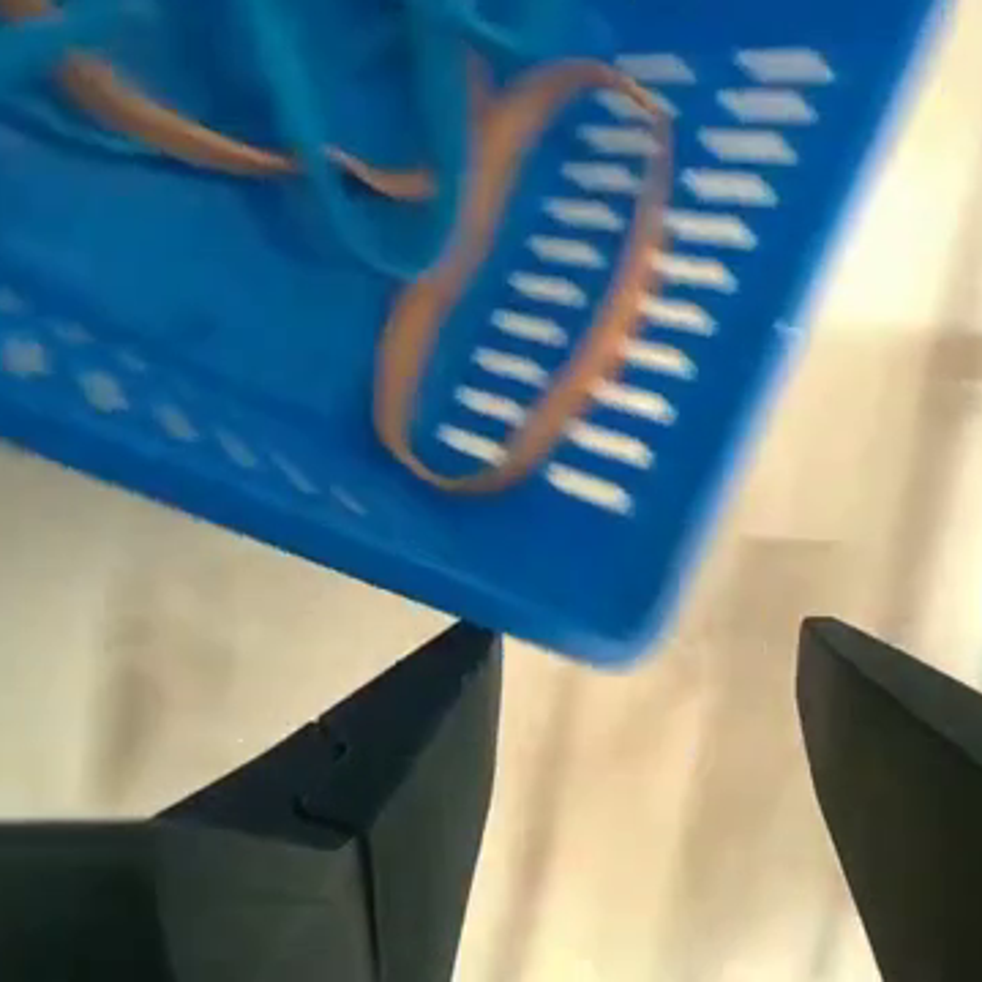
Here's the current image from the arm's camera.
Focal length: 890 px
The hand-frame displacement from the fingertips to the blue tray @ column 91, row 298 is 7.5cm to the left, 3.9cm up and 2.1cm forward.
